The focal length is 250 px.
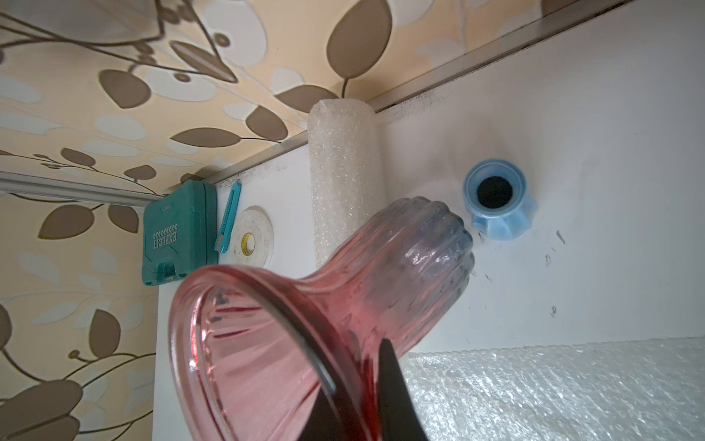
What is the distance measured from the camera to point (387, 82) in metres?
0.35

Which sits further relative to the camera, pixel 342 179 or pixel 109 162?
pixel 109 162

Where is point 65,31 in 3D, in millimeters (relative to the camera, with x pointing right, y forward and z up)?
(-292, 247, 173)

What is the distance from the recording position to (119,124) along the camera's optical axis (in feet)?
1.29

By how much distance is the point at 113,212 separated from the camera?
668 mm

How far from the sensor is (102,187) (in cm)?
60.7

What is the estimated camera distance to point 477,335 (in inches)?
10.59

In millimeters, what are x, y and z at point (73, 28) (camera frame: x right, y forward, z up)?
(-282, 245, 174)

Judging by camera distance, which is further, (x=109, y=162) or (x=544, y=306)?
(x=109, y=162)

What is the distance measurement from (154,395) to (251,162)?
0.60 m

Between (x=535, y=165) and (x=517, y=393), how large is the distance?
0.22 meters

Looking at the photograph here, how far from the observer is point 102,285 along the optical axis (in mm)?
628

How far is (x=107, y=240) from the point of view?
64.9cm

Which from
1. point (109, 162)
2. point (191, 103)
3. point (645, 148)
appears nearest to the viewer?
point (645, 148)

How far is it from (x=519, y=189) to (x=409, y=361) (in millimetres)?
234

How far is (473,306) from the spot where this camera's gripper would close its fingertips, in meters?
0.22

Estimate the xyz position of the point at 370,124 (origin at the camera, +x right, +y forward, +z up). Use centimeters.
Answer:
(1.8, 31.9, 11.2)

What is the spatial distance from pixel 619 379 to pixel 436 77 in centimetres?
34.4

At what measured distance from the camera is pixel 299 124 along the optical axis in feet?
1.40

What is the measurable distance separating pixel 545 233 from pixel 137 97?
0.53 m

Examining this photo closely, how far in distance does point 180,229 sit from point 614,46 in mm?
715

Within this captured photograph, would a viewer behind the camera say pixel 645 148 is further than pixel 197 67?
No

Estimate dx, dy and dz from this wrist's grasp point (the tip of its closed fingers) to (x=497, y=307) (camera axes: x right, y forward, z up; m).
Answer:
(0.149, 0.167, -0.039)

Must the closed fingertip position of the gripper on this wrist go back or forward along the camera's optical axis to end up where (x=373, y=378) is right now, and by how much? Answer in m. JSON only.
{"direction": "back", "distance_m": 0.019}

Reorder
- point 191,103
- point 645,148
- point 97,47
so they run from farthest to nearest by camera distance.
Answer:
point 191,103, point 97,47, point 645,148

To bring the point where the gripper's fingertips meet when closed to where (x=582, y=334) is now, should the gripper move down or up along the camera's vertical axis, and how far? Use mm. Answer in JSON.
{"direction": "down", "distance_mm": 50}

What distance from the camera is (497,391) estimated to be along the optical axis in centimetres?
25.4
